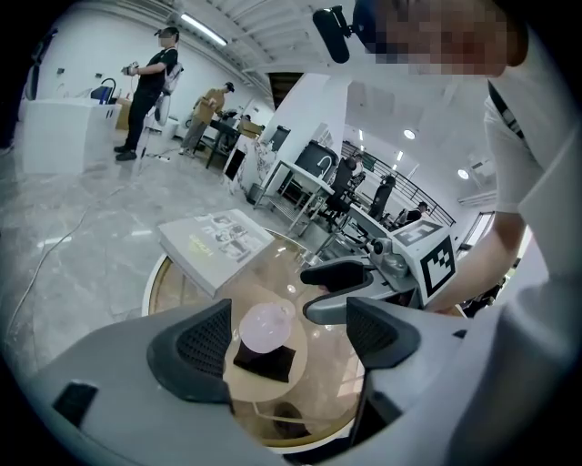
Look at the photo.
The z-distance from the camera to the book near x=216, y=245 is 10 inches.
The Euclidean distance from the book near x=216, y=245 to point x=358, y=210 measures 52 inches.
The estimated depth of point x=358, y=210 from the camera is 50 inches.
Of point x=229, y=196 and point x=381, y=261, the camera is farther from point x=229, y=196.
The distance from the camera to point x=275, y=267 is 23 inches.
Of point x=262, y=166 and point x=290, y=269, the lower depth value goes to point x=290, y=269.
